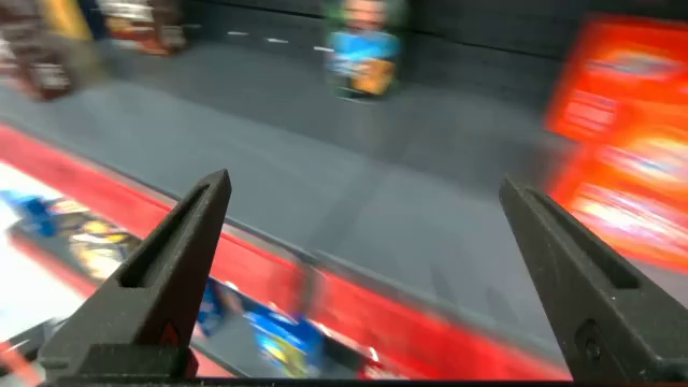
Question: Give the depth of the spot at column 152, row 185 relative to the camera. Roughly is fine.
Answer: 340 mm

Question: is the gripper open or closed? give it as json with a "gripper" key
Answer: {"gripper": "open"}

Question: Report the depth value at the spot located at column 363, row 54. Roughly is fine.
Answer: 372 mm

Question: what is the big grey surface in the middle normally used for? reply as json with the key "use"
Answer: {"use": "holding and displaying products"}

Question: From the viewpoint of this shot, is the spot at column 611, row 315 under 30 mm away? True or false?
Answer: false

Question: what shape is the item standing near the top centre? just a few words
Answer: an upright cylinder

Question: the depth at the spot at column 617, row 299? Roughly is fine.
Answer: 73 mm

